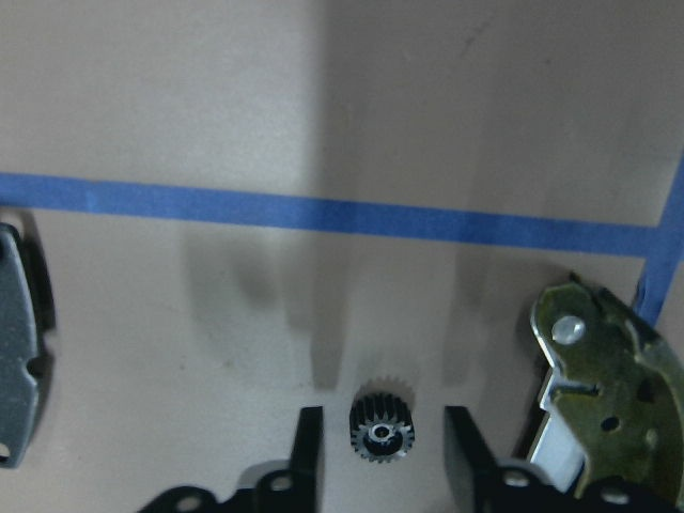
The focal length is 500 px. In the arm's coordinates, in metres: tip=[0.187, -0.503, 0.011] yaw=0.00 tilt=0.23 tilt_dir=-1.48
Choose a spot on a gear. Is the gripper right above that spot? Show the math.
Gear: pixel (384, 434)
Spot straight below the gripper: (381, 425)
Error right in the picture ≈ 0.001 m
Error up in the picture ≈ -0.006 m
Picture right, in the arm's axes = (cos(yaw), sin(yaw)) = (cos(0.00), sin(0.00)) = (1.000, 0.000)
Picture up, in the arm's axes = (-sin(yaw), cos(yaw)) = (0.000, 1.000)
Move = error right × picture right + error up × picture up = 0.001 × (1.000, 0.000) + (-0.006) × (0.000, 1.000) = (0.001, -0.006) m
Target = tip + move = (0.187, -0.503) + (0.001, -0.006) = (0.188, -0.509) m
Length of the move = √(0.001² + (-0.006)²) = 0.006 m
Lined up (within 0.02 m)? 0.006 < 0.02, so yes
